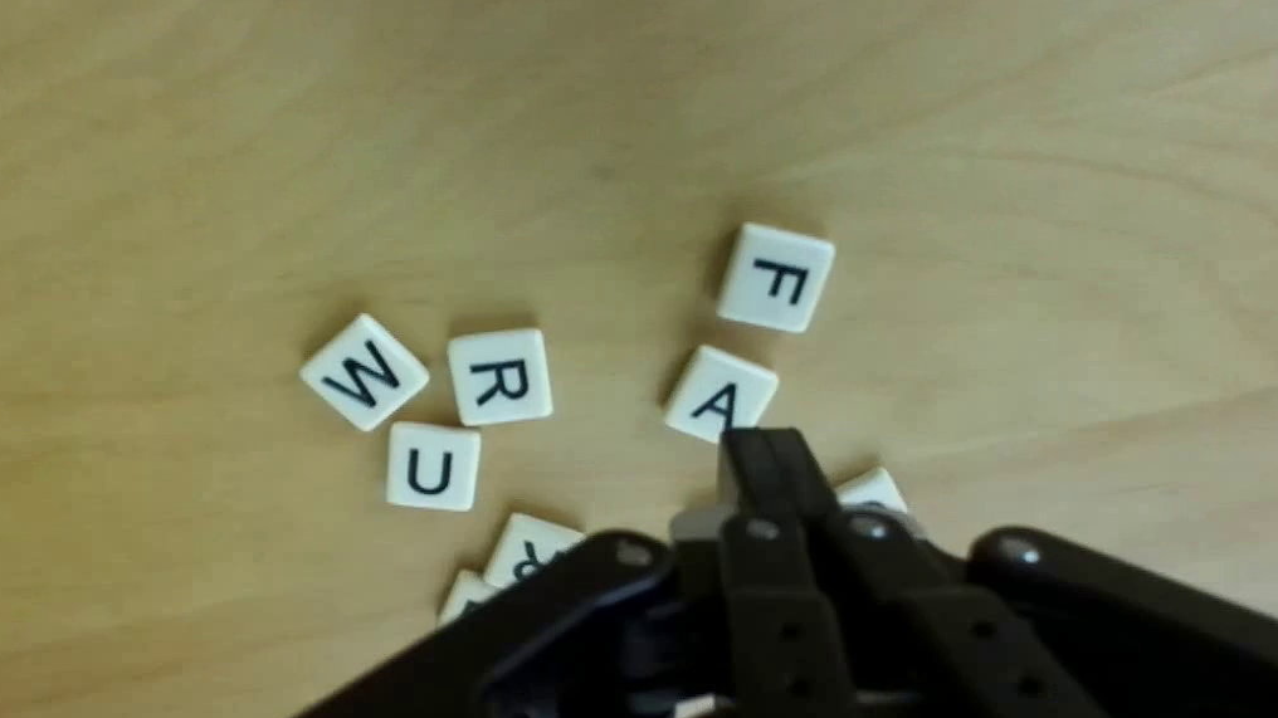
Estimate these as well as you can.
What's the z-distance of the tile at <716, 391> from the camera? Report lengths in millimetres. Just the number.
189

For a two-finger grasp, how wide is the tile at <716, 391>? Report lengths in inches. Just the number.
0.7

